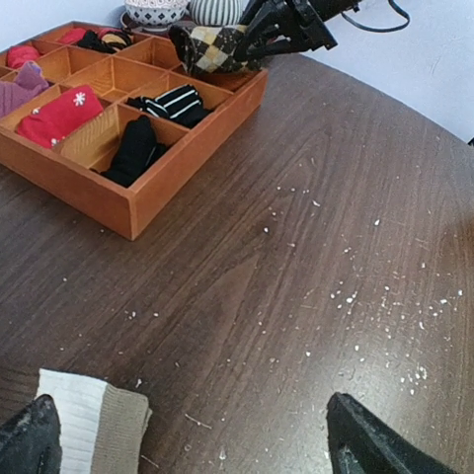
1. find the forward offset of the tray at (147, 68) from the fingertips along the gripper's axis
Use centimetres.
About 33.1 cm.
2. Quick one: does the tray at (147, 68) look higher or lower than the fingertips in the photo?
Higher.
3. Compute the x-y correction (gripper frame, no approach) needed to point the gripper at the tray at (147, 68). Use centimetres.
5.6 cm to the left and 12.7 cm up.
